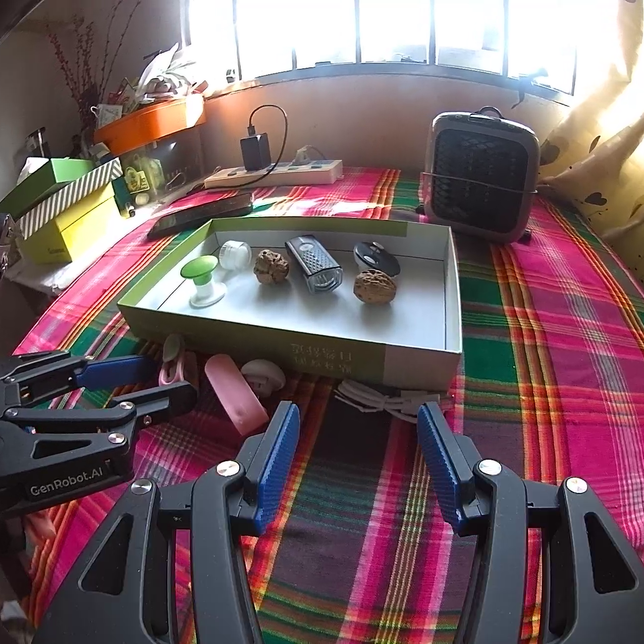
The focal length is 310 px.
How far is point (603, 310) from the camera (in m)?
0.219
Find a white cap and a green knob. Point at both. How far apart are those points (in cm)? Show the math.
White cap: at (264, 374), depth ≈ 15.7 cm
Green knob: at (198, 269), depth ≈ 21.6 cm
Offset in the image plane ≈ 10.4 cm
Depth offset = 21.6 − 15.7 = 5.9 cm
Total distance = √(offset in the image plane² + depth offset²) = √(10.4² + 5.9²) = 12.0 cm
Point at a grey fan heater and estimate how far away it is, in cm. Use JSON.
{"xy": [482, 174], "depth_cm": 25.1}
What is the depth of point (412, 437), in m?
0.151
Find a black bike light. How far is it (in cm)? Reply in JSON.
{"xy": [313, 265], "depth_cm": 22.4}
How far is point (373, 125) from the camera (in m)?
0.493
